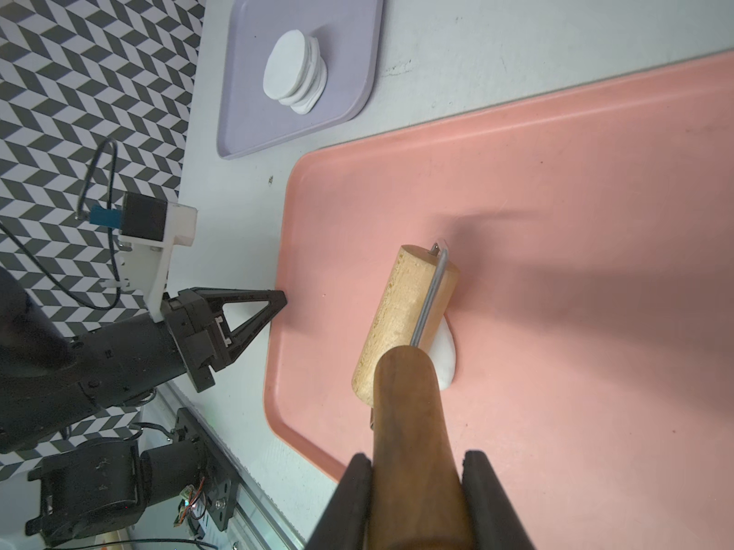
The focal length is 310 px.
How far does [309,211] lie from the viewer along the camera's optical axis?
0.339 m

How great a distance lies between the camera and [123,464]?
0.369m

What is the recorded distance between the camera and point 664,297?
138 mm

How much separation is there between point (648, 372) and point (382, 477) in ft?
0.495

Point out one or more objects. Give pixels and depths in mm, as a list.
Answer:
- dough (444, 356): 199 mm
- pale wooden barrel (394, 323): 176 mm
- pink tray (604, 239): 158 mm
- dumpling wrappers (293, 67): 314 mm
- lilac tray (355, 95): 301 mm

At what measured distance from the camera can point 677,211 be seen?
0.455 feet

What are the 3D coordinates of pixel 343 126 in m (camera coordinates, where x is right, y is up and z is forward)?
(-0.021, 0.136, 0.311)

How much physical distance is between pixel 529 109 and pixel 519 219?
6.6 centimetres

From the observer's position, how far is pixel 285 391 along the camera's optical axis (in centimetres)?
33.5

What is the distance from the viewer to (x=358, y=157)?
11.69 inches

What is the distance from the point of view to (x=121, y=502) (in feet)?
1.132

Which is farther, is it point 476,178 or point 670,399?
point 476,178

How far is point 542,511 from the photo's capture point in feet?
0.534

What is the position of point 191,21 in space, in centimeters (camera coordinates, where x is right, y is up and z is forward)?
(-32.8, 44.5, 62.6)

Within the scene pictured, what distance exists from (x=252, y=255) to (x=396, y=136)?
0.799ft

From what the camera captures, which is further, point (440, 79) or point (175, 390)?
point (175, 390)

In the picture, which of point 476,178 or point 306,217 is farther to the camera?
point 306,217

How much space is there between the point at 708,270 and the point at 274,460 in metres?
0.382
